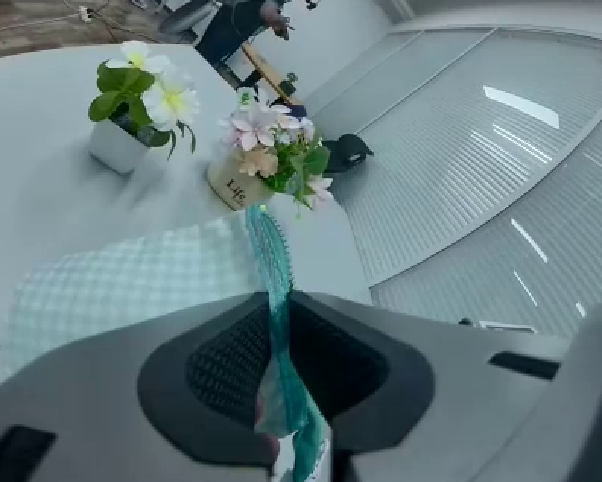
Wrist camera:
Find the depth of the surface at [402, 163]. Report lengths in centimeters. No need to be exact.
106 centimeters
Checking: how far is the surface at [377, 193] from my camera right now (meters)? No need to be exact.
1.07 meters
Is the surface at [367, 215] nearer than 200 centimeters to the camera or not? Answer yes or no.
Yes
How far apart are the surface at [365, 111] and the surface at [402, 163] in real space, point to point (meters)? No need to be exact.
0.82 meters
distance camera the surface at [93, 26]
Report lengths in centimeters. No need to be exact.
87 centimeters
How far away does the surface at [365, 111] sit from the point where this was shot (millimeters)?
1590 millimeters
